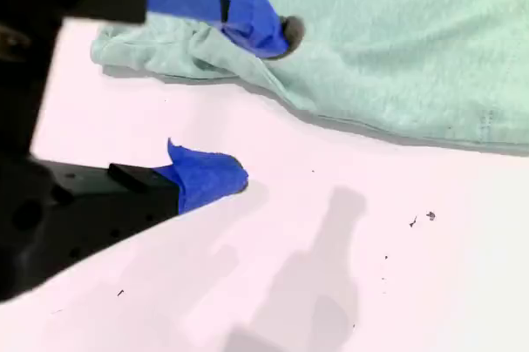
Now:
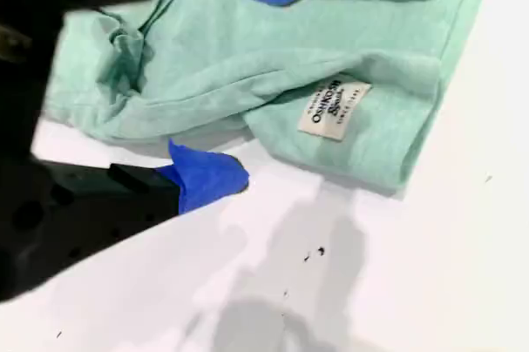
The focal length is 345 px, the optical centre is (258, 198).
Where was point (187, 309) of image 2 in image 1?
[270, 292]
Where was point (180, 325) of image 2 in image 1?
[261, 308]
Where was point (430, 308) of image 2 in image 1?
out of view
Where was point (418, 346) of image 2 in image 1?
out of view
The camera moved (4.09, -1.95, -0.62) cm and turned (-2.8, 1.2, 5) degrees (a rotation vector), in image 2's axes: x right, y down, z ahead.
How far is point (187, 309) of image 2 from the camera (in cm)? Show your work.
Match in image 1: (270, 292)
Lens distortion: small
With the camera's turn undone = (270, 292) rotated by (2.8, -1.2, -5) degrees = (270, 273)
Disparity in x = 270 − 187 = 83 px
Pixels from centre = 270 − 258 = 12 px
Depth = (focal length × move right − pixels from centre × move ahead) ÷ disparity = (345 × 4.09 − 12 × (-0.62)) ÷ 83 = (1411.05 − (-7.44)) ÷ 83 = 1418.49 ÷ 83 = 17.1 cm
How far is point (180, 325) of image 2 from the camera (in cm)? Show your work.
Match in image 1: (261, 308)
Lens distortion: small
With the camera's turn undone = (261, 308) rotated by (2.8, -1.2, -5) degrees = (263, 289)
Disparity in x = 263 − 180 = 83 px
Pixels from centre = 263 − 258 = 5 px
Depth = (focal length × move right − pixels from centre × move ahead) ÷ disparity = (345 × 4.09 − 5 × (-0.62)) ÷ 83 = (1411.05 − (-3.1)) ÷ 83 = 1414.15 ÷ 83 = 17.0 cm
